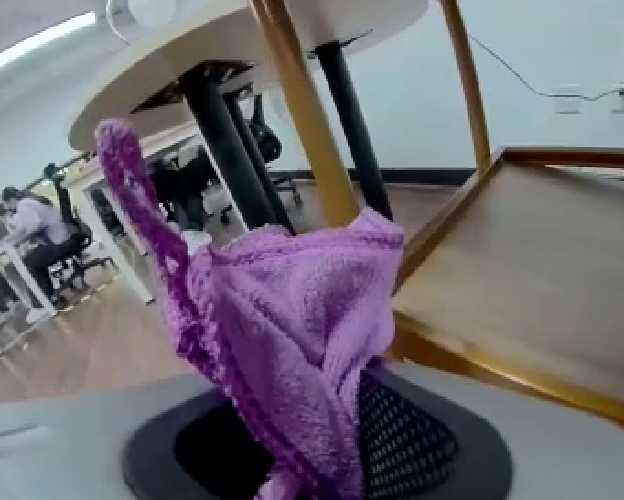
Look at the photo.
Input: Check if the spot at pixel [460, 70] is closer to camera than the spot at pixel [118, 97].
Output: Yes
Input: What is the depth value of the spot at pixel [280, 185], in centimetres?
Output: 230.6 centimeters.
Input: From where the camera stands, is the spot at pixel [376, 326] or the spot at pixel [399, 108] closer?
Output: The nearer one is the spot at pixel [376, 326].
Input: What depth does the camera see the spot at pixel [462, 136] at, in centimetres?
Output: 110.5 centimeters.
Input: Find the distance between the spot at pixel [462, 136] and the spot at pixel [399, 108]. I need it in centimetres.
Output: My estimate is 35.6 centimeters.
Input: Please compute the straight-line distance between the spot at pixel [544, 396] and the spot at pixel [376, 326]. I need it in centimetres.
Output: 8.9 centimeters or so.
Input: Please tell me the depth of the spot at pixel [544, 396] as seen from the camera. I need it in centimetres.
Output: Its depth is about 9.2 centimeters.
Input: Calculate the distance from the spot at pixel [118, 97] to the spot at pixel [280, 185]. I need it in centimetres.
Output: That's roughly 196.2 centimeters.
